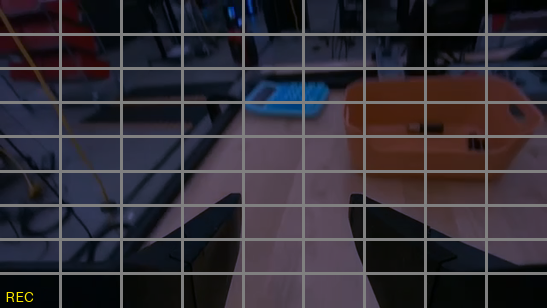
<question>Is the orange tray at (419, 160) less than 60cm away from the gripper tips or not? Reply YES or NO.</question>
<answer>YES.</answer>
